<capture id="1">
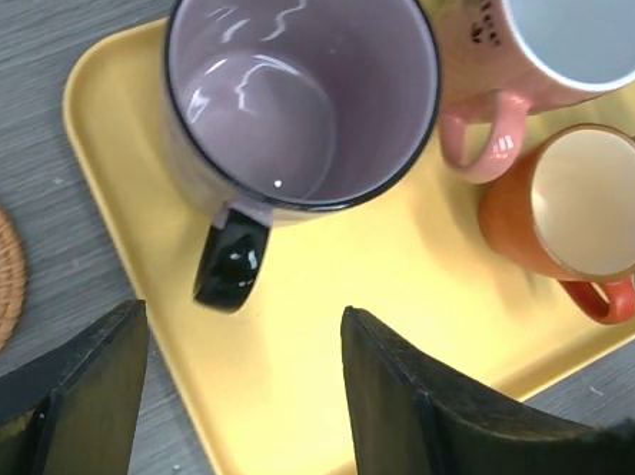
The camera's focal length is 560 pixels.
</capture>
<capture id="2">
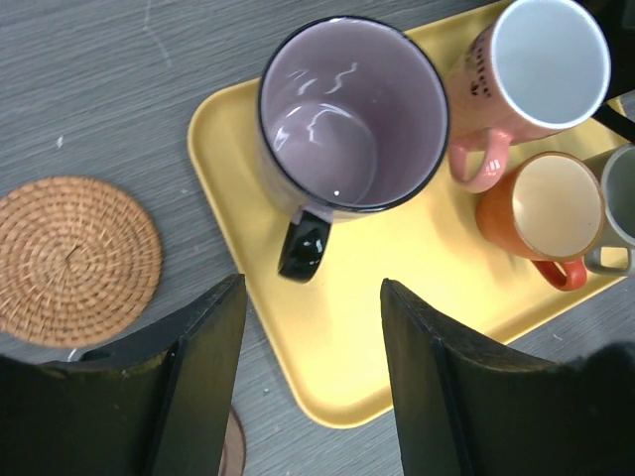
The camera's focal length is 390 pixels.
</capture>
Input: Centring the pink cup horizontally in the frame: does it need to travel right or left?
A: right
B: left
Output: B
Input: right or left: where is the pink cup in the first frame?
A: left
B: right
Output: B
